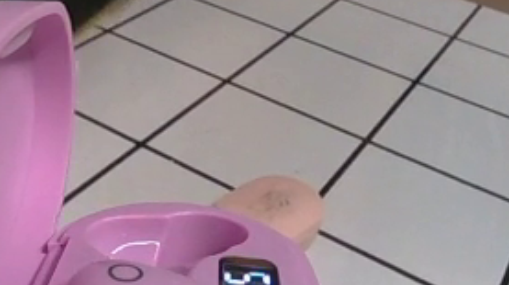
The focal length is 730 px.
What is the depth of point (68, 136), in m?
0.123
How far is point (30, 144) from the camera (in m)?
0.119
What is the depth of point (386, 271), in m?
0.352
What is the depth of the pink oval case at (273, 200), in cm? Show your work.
Actual span ≈ 4.1 cm
Edge pixels: (243, 185), (320, 223)
Span in the image = √((320 − 243)² + (223 − 185)²) = 86 px
Depth = focal length × actual span / span in the image = 730 × 4.1 / 86 = 34.8 cm
